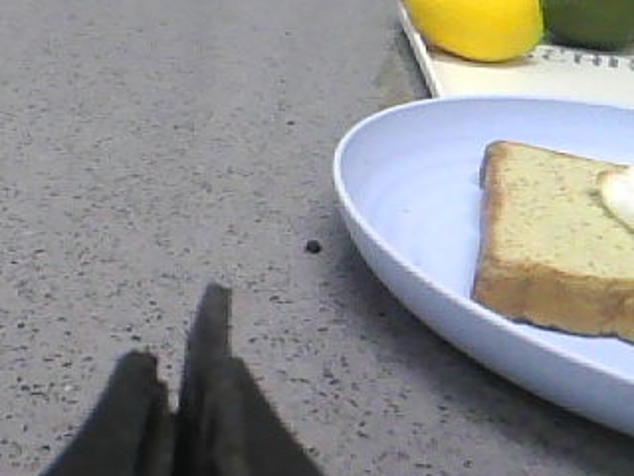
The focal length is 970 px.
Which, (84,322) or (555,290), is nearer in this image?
(84,322)

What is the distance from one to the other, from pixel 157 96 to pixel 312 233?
0.146 m

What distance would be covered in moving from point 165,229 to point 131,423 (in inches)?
9.40

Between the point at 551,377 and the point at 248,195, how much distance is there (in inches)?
5.92

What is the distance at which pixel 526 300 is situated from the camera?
0.993 feet

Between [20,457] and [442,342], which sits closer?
[20,457]

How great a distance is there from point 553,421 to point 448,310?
40 millimetres

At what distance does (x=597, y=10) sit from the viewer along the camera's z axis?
0.612 m

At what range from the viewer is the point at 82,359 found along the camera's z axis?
25.9 cm

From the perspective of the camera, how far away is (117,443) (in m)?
0.094

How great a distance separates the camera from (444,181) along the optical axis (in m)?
0.388

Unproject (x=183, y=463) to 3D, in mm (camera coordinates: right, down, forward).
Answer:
(-15, 26, 112)

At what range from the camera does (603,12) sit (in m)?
0.613

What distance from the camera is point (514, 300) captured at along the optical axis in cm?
30.1

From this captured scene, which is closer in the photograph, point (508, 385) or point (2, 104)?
point (508, 385)

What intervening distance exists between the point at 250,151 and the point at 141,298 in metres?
0.134

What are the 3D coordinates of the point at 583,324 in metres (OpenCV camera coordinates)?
(0.079, 0.026, 0.307)

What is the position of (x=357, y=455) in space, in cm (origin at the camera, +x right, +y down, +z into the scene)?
(1.0, 5.3, 24.4)

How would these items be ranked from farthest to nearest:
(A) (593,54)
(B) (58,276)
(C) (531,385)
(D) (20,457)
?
(A) (593,54) → (B) (58,276) → (C) (531,385) → (D) (20,457)

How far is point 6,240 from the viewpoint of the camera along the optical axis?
0.309 meters

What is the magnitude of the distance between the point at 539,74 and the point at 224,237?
0.997 ft

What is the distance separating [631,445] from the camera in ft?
0.880

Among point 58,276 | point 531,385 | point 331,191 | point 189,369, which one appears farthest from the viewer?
point 331,191
